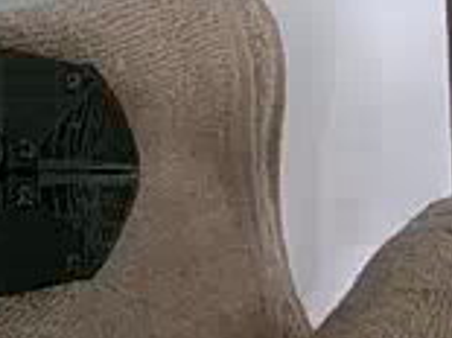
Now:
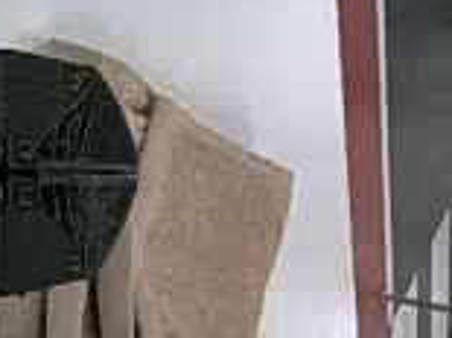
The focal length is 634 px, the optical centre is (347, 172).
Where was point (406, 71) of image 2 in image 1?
out of view
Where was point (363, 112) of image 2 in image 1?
hidden
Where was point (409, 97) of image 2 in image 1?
out of view
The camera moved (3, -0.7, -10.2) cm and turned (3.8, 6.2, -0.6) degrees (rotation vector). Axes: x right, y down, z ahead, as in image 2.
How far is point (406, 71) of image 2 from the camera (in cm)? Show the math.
In image 1: out of view, so can't triangulate
Estimated depth ≈ 372.7 cm
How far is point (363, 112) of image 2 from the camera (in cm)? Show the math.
In image 1: hidden, so can't triangulate
Estimated depth ≈ 323.2 cm
